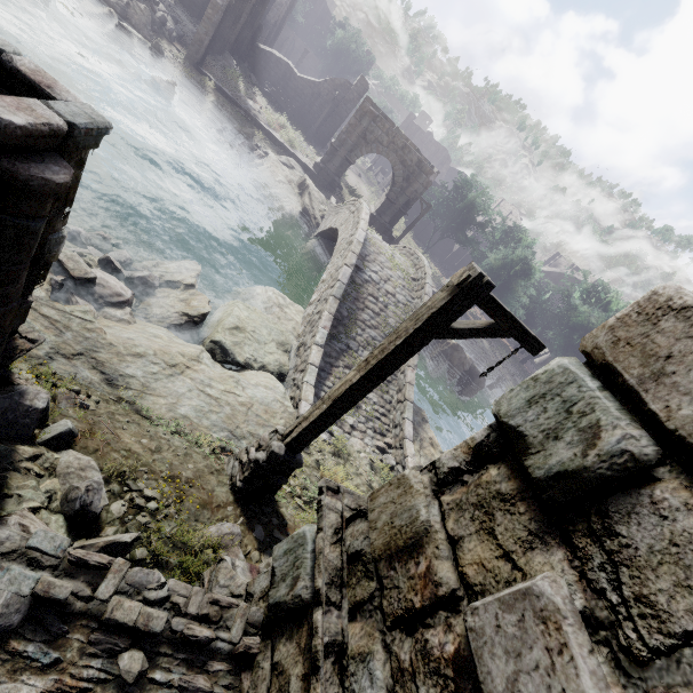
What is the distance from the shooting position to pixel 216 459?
6166mm

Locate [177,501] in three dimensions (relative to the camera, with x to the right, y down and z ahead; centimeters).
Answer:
(-212, 194, 455)

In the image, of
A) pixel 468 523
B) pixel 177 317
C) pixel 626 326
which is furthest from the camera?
pixel 177 317

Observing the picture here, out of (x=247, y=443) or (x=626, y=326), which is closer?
(x=626, y=326)

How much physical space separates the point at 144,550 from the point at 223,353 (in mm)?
5238

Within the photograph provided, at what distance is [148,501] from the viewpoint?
436cm

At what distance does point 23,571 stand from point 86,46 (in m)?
25.6

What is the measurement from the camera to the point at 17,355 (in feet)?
14.4

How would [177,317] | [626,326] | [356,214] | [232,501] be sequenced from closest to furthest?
[626,326] → [232,501] → [177,317] → [356,214]

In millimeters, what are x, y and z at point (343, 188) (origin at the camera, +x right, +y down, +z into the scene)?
(-286, -13439, 31032)

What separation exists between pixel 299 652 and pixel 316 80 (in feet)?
134

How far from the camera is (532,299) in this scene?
41.2 meters

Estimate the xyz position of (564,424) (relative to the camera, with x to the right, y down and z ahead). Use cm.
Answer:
(115, 41, 195)

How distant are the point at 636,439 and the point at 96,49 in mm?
27218

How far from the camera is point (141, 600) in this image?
108 inches

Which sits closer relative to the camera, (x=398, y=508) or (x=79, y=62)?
(x=398, y=508)

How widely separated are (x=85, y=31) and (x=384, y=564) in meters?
27.4

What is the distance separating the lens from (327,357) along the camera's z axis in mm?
11584

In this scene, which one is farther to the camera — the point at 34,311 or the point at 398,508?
the point at 34,311

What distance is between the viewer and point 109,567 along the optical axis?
8.88 ft

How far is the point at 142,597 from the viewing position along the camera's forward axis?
2.76 m

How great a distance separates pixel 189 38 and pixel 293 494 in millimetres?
31899

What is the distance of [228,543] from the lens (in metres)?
4.64
